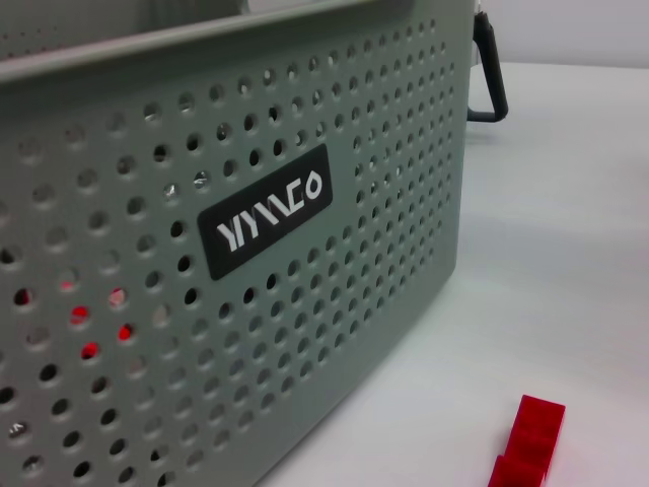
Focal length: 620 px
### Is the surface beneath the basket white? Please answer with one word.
Yes

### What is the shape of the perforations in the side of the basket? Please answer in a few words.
Round holes

### I'd like the distance from the camera to the spot seen at x=528, y=446. [cm]
21.8 centimeters

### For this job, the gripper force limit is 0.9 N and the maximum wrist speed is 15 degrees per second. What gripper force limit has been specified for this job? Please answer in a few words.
0.9 N

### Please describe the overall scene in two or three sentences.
A grey-green perforated basket with a dark label on its side stands on a white surface and fills much of the left of the view. Some red and shiny items can be glimpsed through its holes, and a black handle is visible near its far end. A red object lies at the bottom edge of the view, to the right of the basket.

